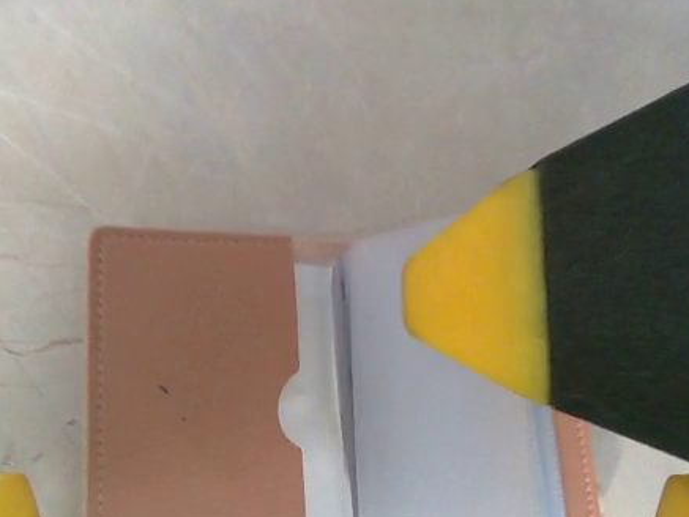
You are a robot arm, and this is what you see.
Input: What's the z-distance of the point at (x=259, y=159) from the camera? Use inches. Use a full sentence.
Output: The camera is separated from the point at (x=259, y=159) by 8.0 in.
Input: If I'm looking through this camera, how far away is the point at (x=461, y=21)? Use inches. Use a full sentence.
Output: Looking through the camera, the point at (x=461, y=21) is about 9.5 in away.
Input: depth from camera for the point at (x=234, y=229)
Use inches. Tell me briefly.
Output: The camera depth at the point at (x=234, y=229) is 7.6 in.
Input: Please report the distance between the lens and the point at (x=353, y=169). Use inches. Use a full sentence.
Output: Measured from the camera, the point at (x=353, y=169) is 8.3 in away.
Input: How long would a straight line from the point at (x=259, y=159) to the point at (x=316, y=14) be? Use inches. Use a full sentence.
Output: Taking depth into account, the point at (x=259, y=159) and the point at (x=316, y=14) are 2.4 in apart.
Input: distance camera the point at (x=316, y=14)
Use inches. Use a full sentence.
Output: Looking through the camera, the point at (x=316, y=14) is about 8.7 in away.
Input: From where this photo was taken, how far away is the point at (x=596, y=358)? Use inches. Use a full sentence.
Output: The camera sees the point at (x=596, y=358) at a depth of 3.4 in.
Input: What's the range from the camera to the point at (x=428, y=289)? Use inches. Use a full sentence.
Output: The distance from the camera to the point at (x=428, y=289) is 4.4 in.
